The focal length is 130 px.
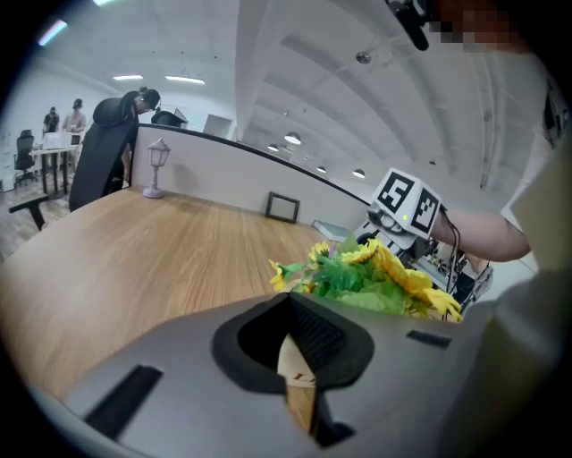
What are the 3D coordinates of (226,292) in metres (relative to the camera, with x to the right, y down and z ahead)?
(-0.089, 0.098, 0.179)

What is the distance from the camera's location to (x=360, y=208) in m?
0.82

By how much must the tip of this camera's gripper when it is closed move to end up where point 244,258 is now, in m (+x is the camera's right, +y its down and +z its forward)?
(-0.096, 0.013, 0.160)

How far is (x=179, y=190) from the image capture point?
1.465 ft

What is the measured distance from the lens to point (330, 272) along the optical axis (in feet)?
0.40

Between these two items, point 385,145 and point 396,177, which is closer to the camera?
point 396,177

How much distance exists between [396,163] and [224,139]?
6.34 meters

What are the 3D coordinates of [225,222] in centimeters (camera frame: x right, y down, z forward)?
(-18.5, -1.5, 38.8)

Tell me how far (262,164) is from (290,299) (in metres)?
0.53

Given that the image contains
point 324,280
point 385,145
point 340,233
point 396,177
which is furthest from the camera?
point 385,145

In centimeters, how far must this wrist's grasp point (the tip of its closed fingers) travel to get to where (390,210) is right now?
16.5

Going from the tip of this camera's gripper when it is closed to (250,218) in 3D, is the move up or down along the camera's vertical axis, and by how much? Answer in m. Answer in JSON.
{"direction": "up", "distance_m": 0.085}

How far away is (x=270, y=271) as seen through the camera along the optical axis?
0.860 ft

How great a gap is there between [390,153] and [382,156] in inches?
19.66

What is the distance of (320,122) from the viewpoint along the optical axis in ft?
12.90

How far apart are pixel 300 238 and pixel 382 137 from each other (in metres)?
5.10

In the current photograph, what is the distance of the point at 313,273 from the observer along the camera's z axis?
0.424 feet

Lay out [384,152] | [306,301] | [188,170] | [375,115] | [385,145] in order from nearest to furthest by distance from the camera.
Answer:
[306,301] → [188,170] → [375,115] → [385,145] → [384,152]

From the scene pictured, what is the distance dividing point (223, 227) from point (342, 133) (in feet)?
18.07

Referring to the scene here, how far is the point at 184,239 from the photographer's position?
0.24 m

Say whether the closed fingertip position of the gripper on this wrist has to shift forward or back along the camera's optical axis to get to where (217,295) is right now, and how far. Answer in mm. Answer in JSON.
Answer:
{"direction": "forward", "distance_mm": 58}

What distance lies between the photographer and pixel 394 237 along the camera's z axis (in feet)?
0.55

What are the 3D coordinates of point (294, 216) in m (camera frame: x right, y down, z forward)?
(0.037, -0.053, 0.632)

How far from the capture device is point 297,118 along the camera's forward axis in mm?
4067

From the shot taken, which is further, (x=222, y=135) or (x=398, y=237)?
(x=222, y=135)

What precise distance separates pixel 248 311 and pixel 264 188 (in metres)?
0.54

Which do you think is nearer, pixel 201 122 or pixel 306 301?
pixel 306 301
